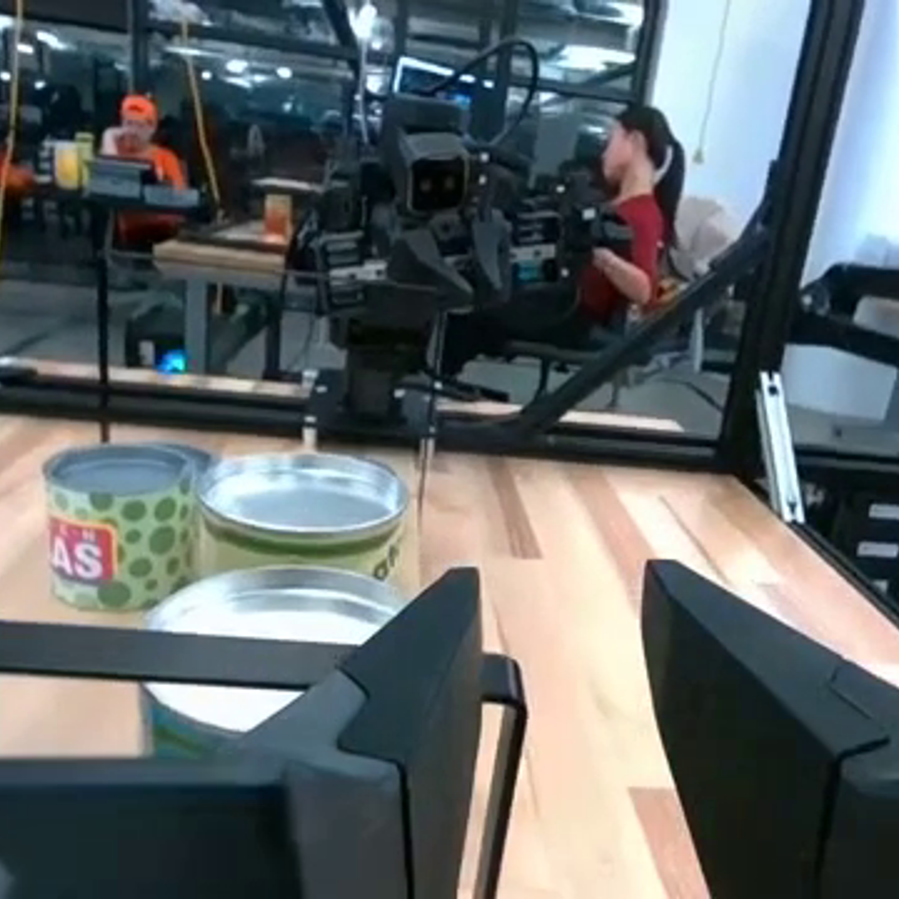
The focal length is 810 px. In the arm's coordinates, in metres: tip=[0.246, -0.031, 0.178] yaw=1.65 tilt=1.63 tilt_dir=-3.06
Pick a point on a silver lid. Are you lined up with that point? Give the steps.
Silver lid: at (308, 495)
Going straight down, the gripper lands: below the image
Offset right in the image ~ -0.063 m
Offset up in the image ~ 0.154 m
Image right, in the arm's axes = (cos(yaw), sin(yaw)) = (cos(1.65), sin(1.65)) = (-0.079, 0.997)
Image up, in the arm's axes = (-sin(yaw), cos(yaw)) = (-0.997, -0.079)
Move = offset right * image right + offset up * image up = -0.063 * (-0.079, 0.997) + 0.154 * (-0.997, -0.079) = (-0.149, -0.075) m
Target = tip + move = (0.246, -0.031) + (-0.149, -0.075) = (0.097, -0.106) m
Length of the move = sqrt((-0.149)**2 + (-0.075)**2) = 0.167 m
Lined up (within 0.02 m)? 0.167 >= 0.02, so no
